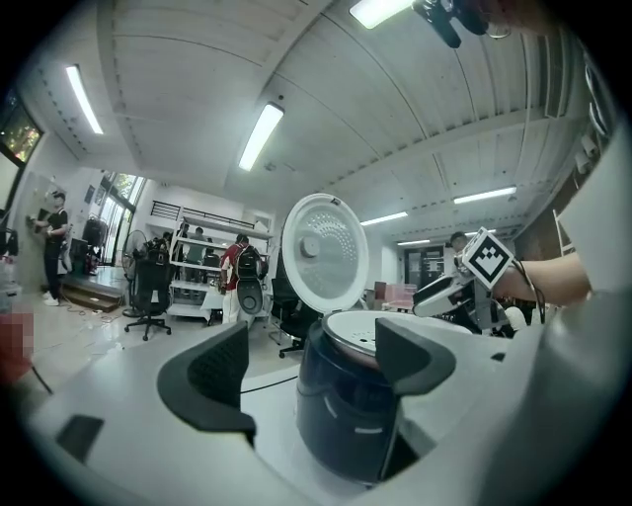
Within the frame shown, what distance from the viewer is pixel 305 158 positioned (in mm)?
2242

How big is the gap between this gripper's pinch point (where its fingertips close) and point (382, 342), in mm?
47

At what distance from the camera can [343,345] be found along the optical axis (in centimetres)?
15.7

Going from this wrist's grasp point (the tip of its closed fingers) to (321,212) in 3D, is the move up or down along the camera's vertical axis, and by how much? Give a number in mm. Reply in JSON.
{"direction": "up", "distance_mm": 136}

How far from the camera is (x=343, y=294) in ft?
1.115

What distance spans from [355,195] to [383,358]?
3509 millimetres

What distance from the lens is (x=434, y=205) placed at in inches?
119.80

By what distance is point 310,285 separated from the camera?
0.282 m

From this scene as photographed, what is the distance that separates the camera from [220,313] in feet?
6.471

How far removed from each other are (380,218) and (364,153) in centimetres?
182.3

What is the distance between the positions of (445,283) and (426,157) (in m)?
2.612

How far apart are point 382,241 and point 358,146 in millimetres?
3867

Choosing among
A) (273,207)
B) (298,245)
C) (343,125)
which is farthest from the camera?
(273,207)

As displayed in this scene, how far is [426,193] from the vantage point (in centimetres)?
267.7

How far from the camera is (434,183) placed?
230.3 centimetres

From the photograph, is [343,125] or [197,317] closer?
[343,125]

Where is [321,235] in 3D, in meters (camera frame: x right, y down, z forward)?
(0.015, -0.030, 0.322)

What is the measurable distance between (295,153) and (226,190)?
6.384ft

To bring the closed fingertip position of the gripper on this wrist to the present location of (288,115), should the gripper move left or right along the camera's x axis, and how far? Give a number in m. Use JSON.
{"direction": "left", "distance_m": 0.327}

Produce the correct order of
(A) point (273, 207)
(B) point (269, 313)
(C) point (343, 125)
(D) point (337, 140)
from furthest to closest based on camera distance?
1. (A) point (273, 207)
2. (B) point (269, 313)
3. (D) point (337, 140)
4. (C) point (343, 125)

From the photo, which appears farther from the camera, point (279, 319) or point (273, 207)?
point (273, 207)

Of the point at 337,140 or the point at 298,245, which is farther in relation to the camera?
the point at 337,140

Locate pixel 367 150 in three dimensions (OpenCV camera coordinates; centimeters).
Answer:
(80.5, -149.8, 194.1)

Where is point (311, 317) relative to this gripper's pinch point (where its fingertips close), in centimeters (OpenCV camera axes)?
(-5.0, 87.5, 179.7)

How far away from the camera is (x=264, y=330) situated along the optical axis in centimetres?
243.8

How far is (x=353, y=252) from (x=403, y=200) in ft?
11.767

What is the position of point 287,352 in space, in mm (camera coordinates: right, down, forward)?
(-373, 1434, 1810)
